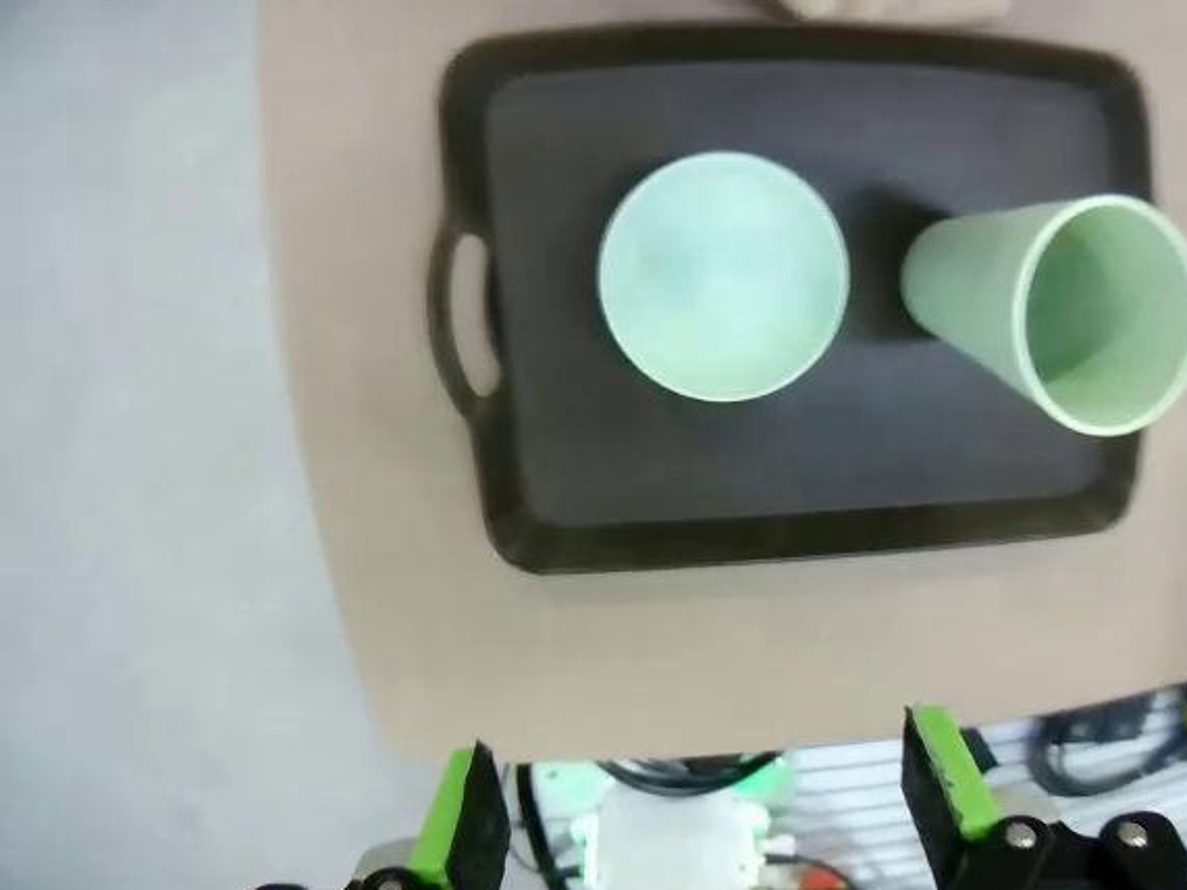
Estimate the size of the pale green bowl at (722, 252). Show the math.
Physical span ≈ 12.6 cm
Edges: (723, 152), (723, 400)
Span in the image = 400 − 152 = 248 px
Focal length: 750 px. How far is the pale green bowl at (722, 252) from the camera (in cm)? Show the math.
Depth = focal length × physical span ÷ span in the image = 750 × 12.6 ÷ 248 = 38.1 cm
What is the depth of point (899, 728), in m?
0.53
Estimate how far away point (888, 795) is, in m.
0.73
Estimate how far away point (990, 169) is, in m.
0.40
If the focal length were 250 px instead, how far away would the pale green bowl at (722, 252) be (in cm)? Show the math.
Depth = focal length × physical span ÷ span in the image = 250 × 12.6 ÷ 248 = 12.7 cm
